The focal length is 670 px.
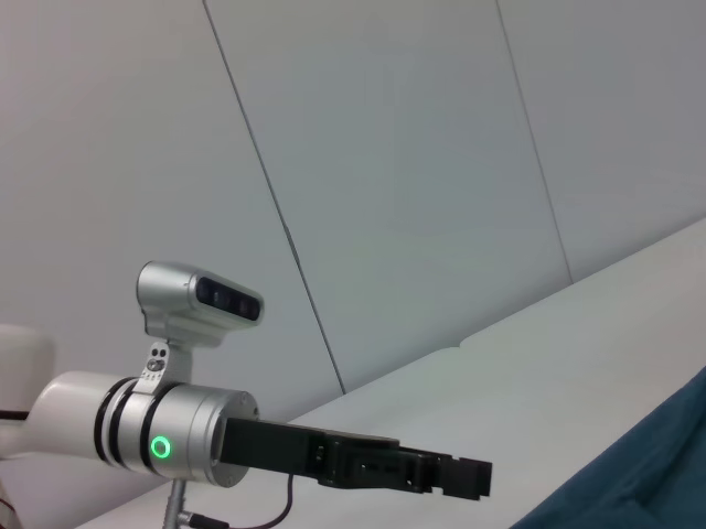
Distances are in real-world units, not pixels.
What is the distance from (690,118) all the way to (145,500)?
0.935m

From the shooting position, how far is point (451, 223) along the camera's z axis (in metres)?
0.911

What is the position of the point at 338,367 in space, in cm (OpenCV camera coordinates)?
(-2.8, 13.1, 87.4)

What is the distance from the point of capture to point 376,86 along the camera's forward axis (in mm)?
847

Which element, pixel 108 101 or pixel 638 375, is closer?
pixel 638 375

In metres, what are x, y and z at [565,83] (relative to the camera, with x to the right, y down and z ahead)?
(0.291, -0.261, 0.951)

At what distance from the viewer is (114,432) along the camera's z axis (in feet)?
1.236

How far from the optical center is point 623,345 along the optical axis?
0.712 metres

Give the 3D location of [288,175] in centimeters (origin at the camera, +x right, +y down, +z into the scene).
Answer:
(-8.7, -11.3, 82.0)

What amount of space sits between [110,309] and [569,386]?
0.504 metres

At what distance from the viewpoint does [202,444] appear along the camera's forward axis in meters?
0.364

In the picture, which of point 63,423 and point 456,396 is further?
point 456,396

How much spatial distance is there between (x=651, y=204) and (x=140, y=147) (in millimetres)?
747

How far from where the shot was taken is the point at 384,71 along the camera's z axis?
0.849 meters

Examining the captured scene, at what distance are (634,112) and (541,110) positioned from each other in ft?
0.538

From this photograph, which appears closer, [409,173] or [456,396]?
[456,396]

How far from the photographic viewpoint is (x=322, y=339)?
0.862 metres

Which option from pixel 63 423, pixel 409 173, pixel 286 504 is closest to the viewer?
pixel 63 423

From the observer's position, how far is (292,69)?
80.6 cm

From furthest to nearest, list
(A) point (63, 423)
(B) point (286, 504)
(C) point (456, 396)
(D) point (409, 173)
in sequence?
(D) point (409, 173) > (C) point (456, 396) > (B) point (286, 504) > (A) point (63, 423)

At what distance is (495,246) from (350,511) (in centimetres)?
48.0

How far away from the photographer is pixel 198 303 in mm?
382

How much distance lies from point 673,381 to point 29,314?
0.655 metres
